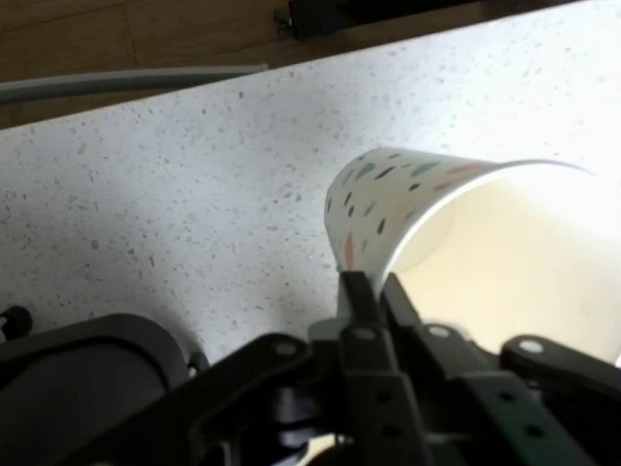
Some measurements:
Of the speckled paper cup at [406, 183] and pixel [264, 59], which lies nearer to the camera? The speckled paper cup at [406, 183]
farther from camera: pixel [161, 330] than pixel [530, 277]? (Y/N) Y
Which object lies further away from the lens, pixel [559, 256] or pixel [387, 460]? Pixel [559, 256]
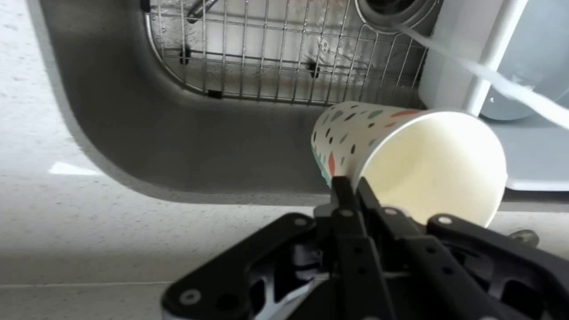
Of the sink at [213, 147] and pixel [166, 197], which lies nearer to the camera? Pixel [166, 197]
farther from camera: pixel [13, 206] than pixel [398, 276]? (Y/N) Y
Which object lies further away from the lens, pixel [21, 93] or pixel [121, 242]? Pixel [121, 242]
